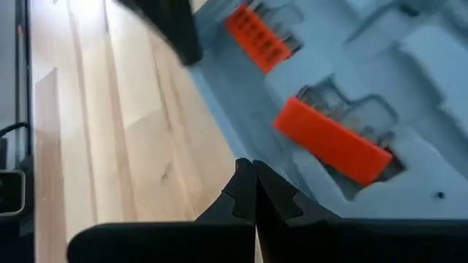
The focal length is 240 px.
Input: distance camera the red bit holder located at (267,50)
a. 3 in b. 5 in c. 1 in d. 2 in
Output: b
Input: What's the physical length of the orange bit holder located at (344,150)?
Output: 2 in.
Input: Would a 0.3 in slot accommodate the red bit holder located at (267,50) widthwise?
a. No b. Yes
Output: a
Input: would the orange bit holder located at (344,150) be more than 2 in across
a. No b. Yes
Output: a
